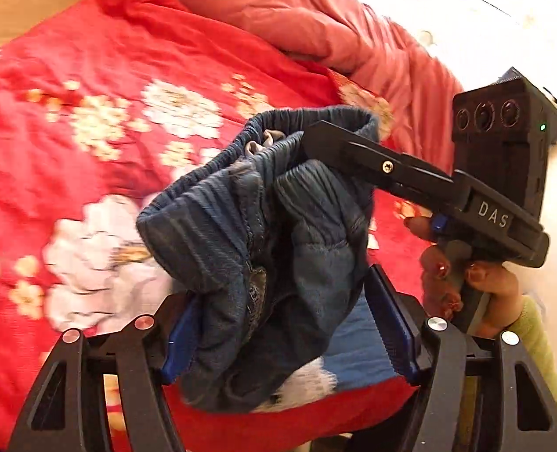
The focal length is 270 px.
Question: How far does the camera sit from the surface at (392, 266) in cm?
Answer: Around 38.4 cm.

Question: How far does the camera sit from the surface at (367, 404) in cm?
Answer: Around 22.4 cm.

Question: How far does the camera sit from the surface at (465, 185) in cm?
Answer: Around 8.9 cm.

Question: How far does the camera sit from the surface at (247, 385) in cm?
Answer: Around 11.7 cm.

